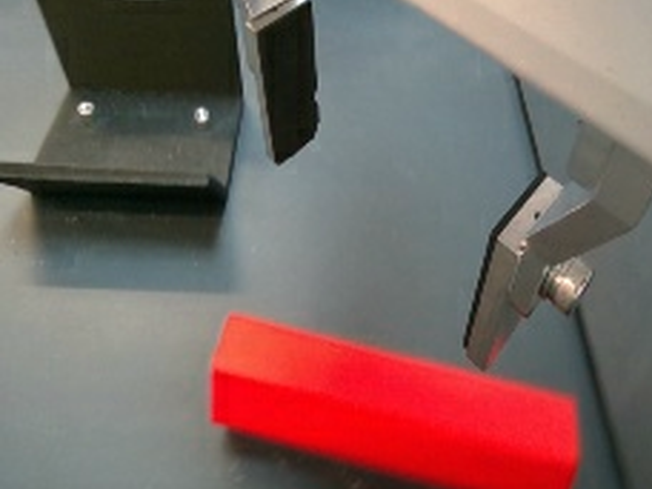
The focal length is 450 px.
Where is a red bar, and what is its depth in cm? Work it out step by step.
Pixel: (470, 436)
Edges: (214, 368), (576, 462)
Size in the image = sqrt((576 - 214)**2 + (462 - 368)**2) = 374 px
Actual size ~ 14.7 cm
Distance from the camera = focal length * actual size / size in the image = 450 * 14.7 / 374 = 17.7 cm
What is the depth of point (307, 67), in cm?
15.2
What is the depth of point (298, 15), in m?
0.14
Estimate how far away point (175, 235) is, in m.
0.26
